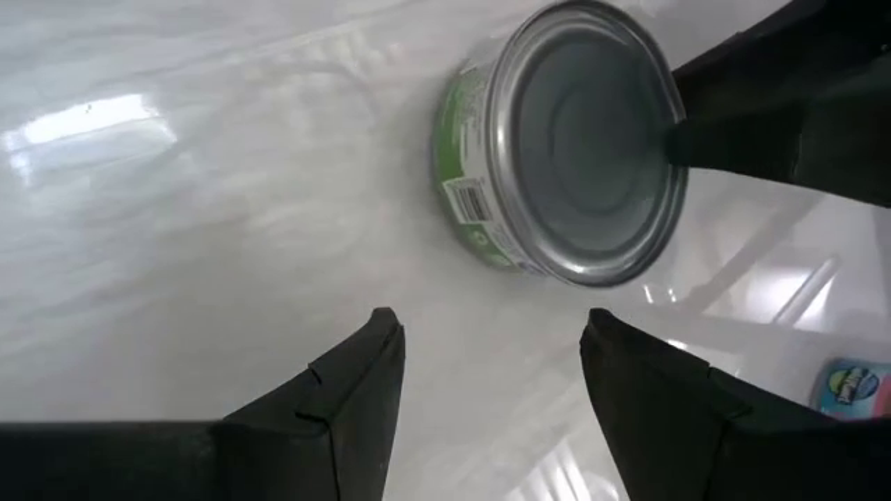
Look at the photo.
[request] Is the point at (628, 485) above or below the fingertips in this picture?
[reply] below
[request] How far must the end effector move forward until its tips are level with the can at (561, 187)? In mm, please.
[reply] 38 millimeters
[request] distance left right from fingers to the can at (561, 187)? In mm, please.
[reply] 23 millimeters right
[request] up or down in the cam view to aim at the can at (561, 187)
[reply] up
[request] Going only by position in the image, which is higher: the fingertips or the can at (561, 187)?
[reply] the can at (561, 187)
